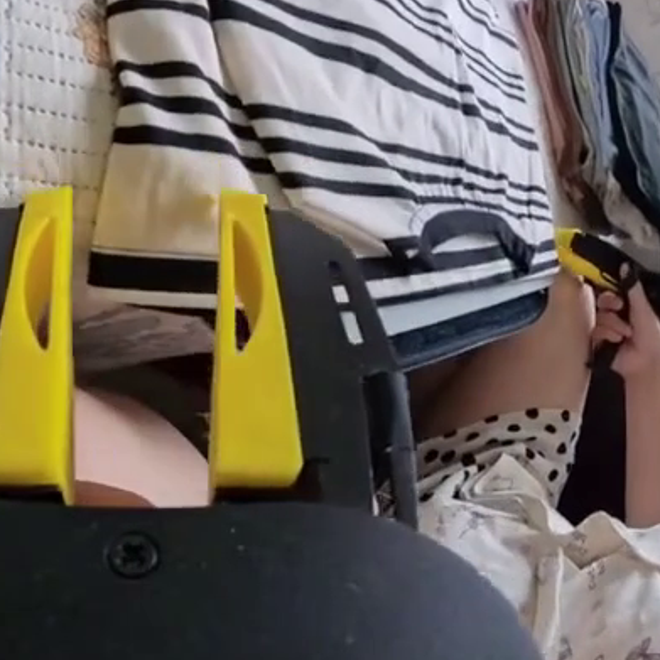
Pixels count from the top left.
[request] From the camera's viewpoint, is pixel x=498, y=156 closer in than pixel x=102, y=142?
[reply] No.
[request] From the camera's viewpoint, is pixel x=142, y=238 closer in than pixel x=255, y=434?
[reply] No.
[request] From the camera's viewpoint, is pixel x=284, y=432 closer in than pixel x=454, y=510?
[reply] Yes.
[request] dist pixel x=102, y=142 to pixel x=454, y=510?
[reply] Roughly 0.536 metres.
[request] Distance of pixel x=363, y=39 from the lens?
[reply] Roughly 0.347 metres.
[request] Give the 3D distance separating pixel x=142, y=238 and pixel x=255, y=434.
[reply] Roughly 0.147 metres.
